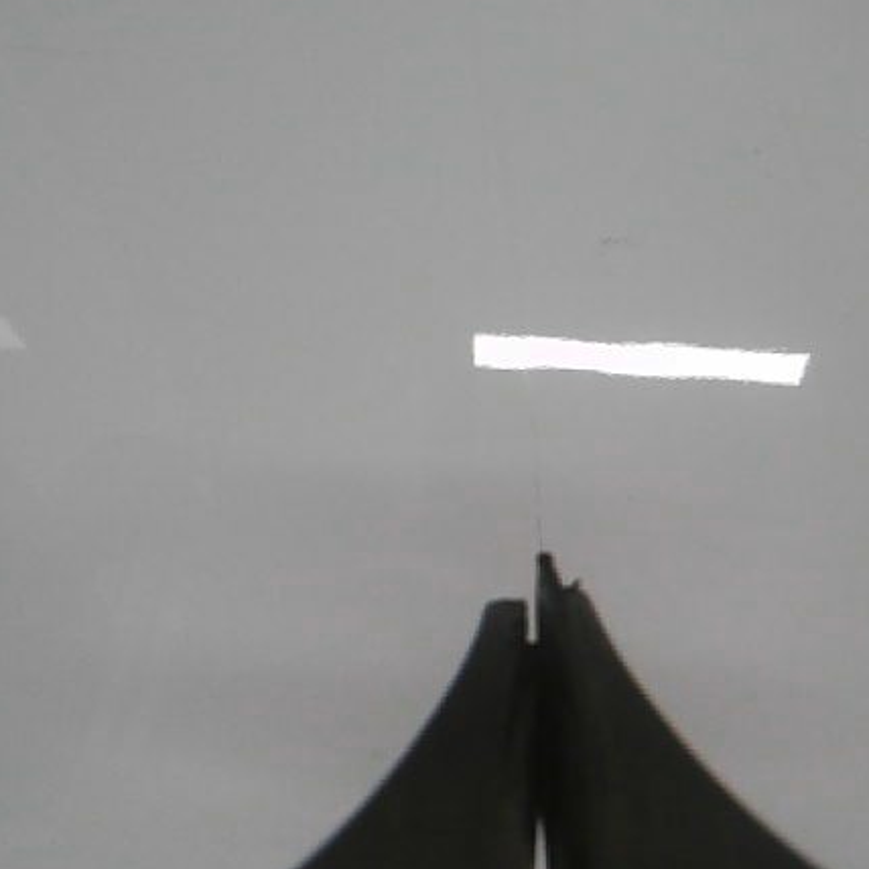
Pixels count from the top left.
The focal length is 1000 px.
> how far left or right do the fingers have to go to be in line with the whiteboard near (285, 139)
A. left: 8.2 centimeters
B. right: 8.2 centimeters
A. left: 8.2 centimeters
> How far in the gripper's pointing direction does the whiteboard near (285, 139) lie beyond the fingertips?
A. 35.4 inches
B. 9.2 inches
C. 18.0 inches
B. 9.2 inches
